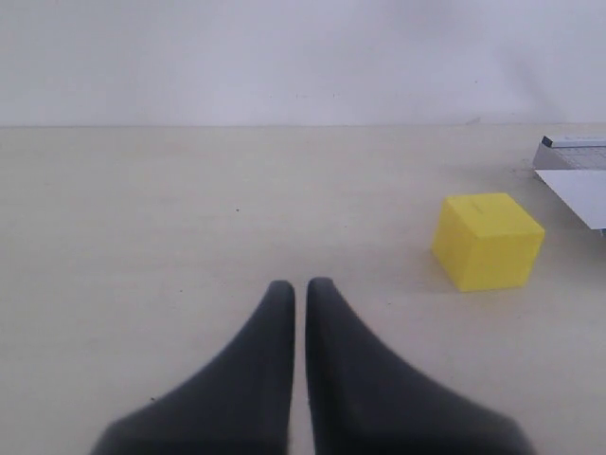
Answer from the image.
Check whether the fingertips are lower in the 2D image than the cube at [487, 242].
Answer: Yes.
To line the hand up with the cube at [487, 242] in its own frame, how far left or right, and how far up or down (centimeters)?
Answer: Shift 14.3 cm right and 8.2 cm down.
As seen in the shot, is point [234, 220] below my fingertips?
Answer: No.
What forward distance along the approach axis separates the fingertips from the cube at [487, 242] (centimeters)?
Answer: The cube at [487, 242] is 23.2 cm ahead.
